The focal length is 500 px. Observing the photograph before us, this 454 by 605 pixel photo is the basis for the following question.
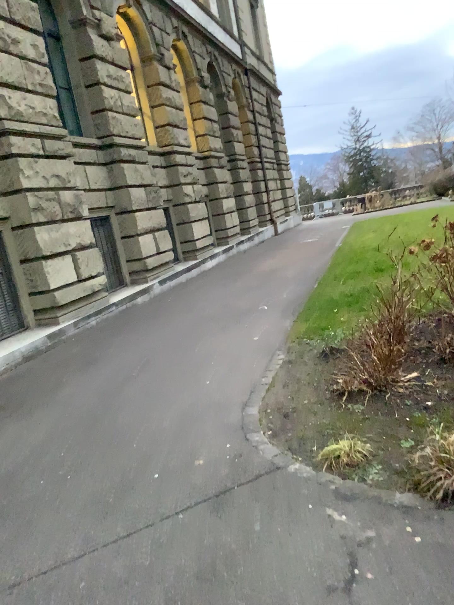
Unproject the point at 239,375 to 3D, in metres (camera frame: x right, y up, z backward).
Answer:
(0.12, -0.75, -4.75)

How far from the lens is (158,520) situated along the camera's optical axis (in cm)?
263

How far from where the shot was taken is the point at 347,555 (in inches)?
84.1

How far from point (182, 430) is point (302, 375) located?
4.08ft

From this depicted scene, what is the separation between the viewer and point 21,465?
11.7 feet

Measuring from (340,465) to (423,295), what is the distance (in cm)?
199

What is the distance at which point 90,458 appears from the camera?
351cm

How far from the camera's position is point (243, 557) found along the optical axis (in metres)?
2.23

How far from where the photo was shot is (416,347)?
3.88m

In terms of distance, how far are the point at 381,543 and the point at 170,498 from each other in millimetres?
1171

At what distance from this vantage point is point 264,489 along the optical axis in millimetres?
2738

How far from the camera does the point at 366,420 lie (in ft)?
10.9

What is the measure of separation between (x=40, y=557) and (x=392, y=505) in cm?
174

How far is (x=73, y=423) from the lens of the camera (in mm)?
4203

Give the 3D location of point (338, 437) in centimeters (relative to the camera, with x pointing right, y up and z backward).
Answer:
(71, -89, -317)

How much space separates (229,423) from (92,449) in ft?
3.32

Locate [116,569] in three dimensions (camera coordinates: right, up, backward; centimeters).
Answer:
(-50, -126, -231)
